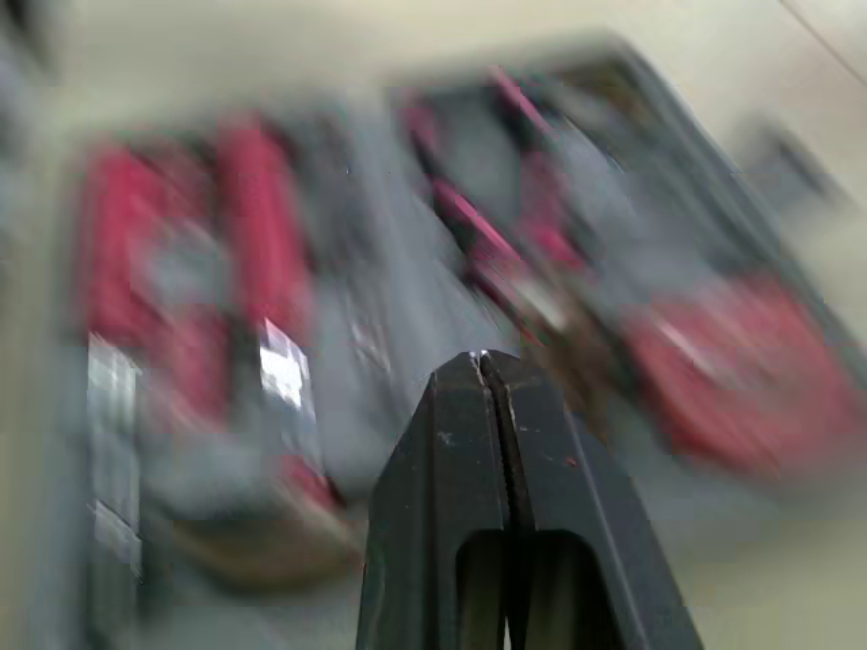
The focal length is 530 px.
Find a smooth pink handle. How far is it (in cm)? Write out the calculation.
Position in the image: (266, 236)
Edges: (232, 241), (301, 229)
Apparent span = √((301 − 232)² + (241 − 229)²) = 70 px
Physical span ≈ 2.5 cm
Depth = focal length × physical span / apparent span = 530 × 2.5 / 70 = 18.9 cm
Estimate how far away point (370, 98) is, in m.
0.24
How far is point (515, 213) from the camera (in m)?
0.19
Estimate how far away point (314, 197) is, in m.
0.20
